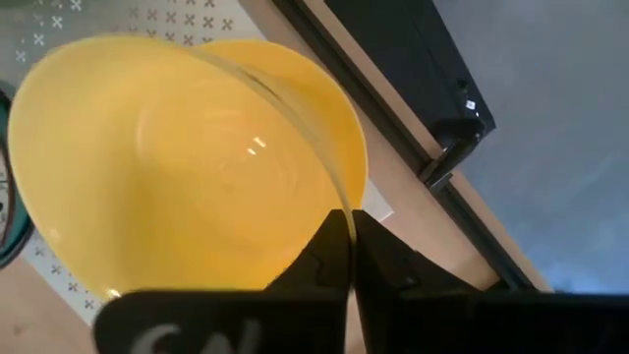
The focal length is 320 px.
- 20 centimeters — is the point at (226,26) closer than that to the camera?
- no
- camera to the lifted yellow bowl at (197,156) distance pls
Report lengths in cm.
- 16.3 centimeters, roughly.
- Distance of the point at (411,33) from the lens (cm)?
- I'd say 31.9 centimeters.
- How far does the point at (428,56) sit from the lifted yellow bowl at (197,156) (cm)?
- Around 26.4 centimeters, point to point.
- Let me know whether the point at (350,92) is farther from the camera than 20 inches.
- no
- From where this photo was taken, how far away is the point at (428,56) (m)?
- It's 0.324 meters away.
